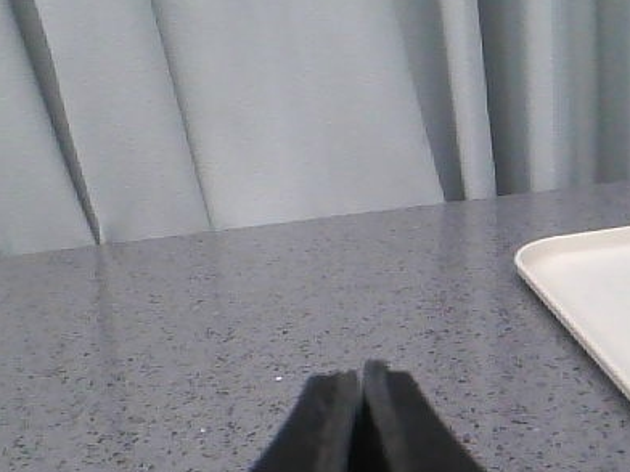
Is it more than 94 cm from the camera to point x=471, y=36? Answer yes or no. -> no
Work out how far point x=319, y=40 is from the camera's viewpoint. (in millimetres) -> roughly 581 mm
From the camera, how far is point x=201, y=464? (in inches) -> roughly 12.1 in
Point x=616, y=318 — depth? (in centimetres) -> roughly 37.7 cm
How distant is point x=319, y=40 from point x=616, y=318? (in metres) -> roughly 0.310 m
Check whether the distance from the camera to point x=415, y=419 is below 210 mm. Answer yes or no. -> yes
